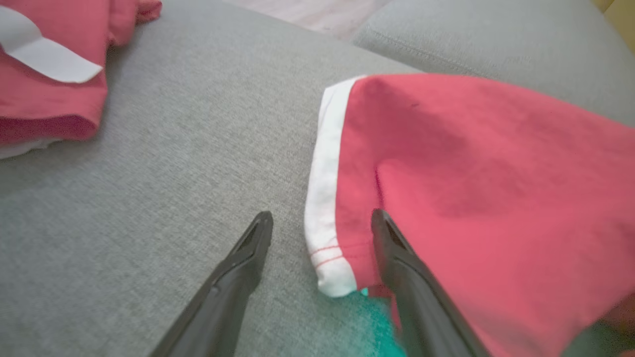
[request] Compute the depth of the spot at pixel (70, 328) in camera coordinates.
[reply] It's 0.087 m away.
[request] From where this photo was taken, how far away is the spot at pixel (264, 323)?
[reply] It's roughly 0.092 m from the lens.
[request] Camera-to-spot at pixel (150, 290) range?
[reply] Somewhere near 0.096 m.
[request] Would the spot at pixel (444, 89) be farther from the viewpoint than the spot at pixel (411, 283)?
[reply] yes
[request] i need the depth for the spot at pixel (392, 251)
[reply] Somewhere near 0.083 m.
[request] Calculate the distance from the spot at pixel (70, 328) to the spot at pixel (411, 283).
[reply] ~0.125 m
[request] Depth reading at the spot at pixel (427, 277)?
[reply] About 0.072 m.
[request] Give the 3D distance separating the spot at pixel (444, 89) and the spot at pixel (427, 277).
[reply] Straight line: 0.099 m.
